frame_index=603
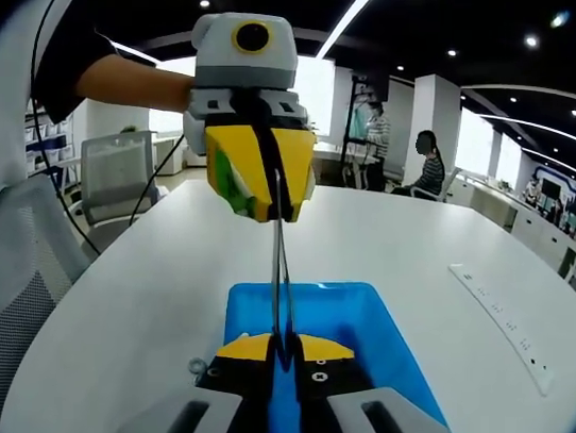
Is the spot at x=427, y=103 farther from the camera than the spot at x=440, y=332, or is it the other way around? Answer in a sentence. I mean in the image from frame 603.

Between the spot at x=427, y=103 and the spot at x=440, y=332, the more distant from the lens is the spot at x=427, y=103.

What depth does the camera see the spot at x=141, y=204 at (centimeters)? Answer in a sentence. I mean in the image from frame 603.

The camera's distance to the spot at x=141, y=204 comes out to 106.7cm.

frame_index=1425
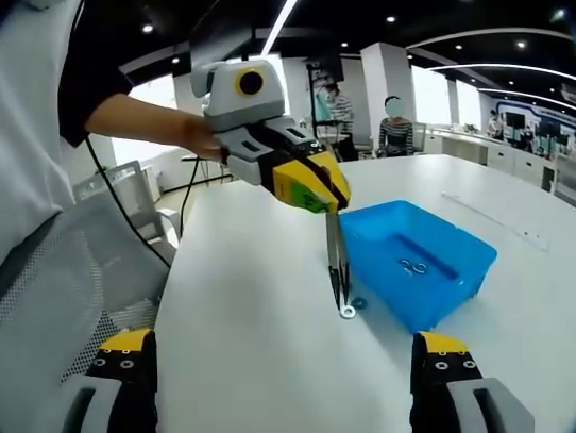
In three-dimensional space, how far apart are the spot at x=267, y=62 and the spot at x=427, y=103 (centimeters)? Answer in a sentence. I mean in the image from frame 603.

Going straight from the spot at x=267, y=62 to the spot at x=427, y=103 covers 435.8cm.

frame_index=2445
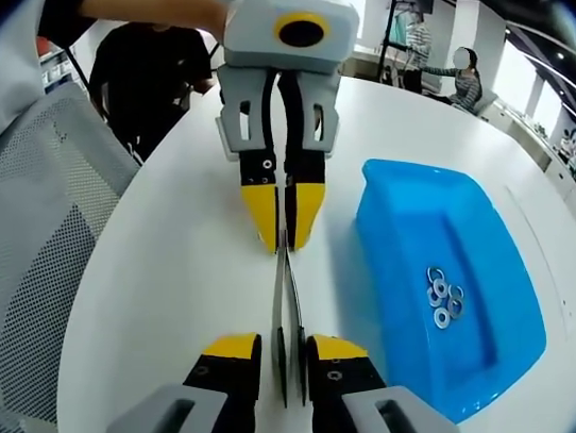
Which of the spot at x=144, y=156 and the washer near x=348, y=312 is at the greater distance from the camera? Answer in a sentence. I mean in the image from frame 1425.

Given the spot at x=144, y=156 and the washer near x=348, y=312, the farther one from the lens is the spot at x=144, y=156.

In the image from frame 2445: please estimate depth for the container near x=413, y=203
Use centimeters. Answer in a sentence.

The container near x=413, y=203 sits 17.3cm from the camera.

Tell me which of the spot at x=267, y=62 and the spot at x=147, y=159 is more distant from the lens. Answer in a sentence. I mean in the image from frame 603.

From the camera's viewpoint, the farther of the spot at x=267, y=62 and the spot at x=147, y=159 is the spot at x=147, y=159.

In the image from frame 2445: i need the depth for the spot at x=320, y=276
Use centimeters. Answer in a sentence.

The range from the camera to the spot at x=320, y=276 is 14.6cm.

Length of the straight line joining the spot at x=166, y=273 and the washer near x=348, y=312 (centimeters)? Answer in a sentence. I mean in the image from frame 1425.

The washer near x=348, y=312 lies at a distance from the spot at x=166, y=273 of about 26.3cm.

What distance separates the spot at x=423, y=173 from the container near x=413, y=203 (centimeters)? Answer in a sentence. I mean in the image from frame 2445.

The container near x=413, y=203 lies at a distance from the spot at x=423, y=173 of about 3.0cm.

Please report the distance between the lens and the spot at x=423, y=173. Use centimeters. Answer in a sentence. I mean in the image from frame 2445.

The spot at x=423, y=173 appears at a camera distance of 15.4cm.

